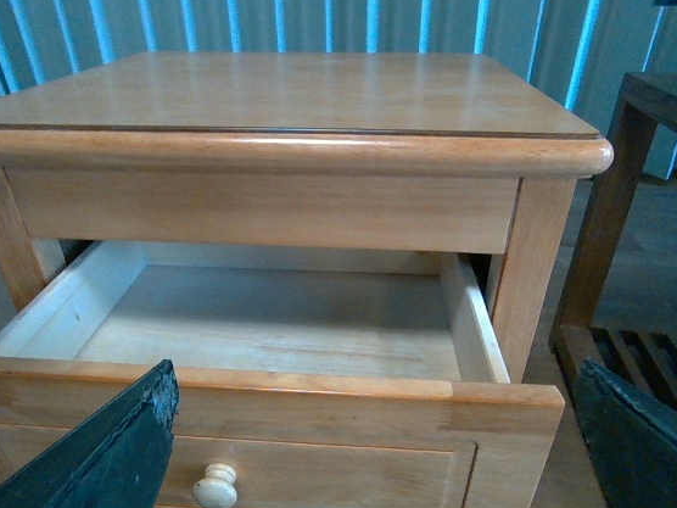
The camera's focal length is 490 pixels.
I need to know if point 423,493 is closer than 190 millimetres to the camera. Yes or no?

No.

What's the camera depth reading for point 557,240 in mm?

359

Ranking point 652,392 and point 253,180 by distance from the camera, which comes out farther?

point 652,392

